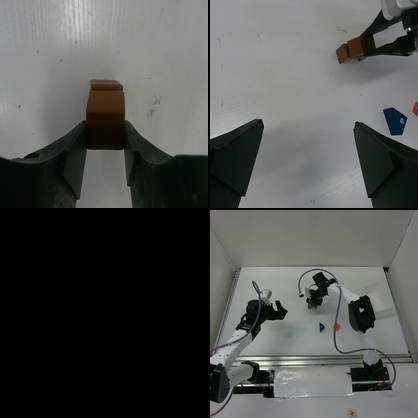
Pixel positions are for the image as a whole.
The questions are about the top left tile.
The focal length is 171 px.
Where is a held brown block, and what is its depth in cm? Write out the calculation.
Position in the image: (105, 119)
Edge pixels: (105, 91), (105, 149)
Size in pixels = 149 - 91 = 58 px
Physical size ~ 4.7 cm
Distance = focal length * physical size / size in pixels = 171 * 4.7 / 58 = 13.9 cm
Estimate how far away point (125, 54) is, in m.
0.177
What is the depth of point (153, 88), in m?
0.193
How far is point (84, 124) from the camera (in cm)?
13.1
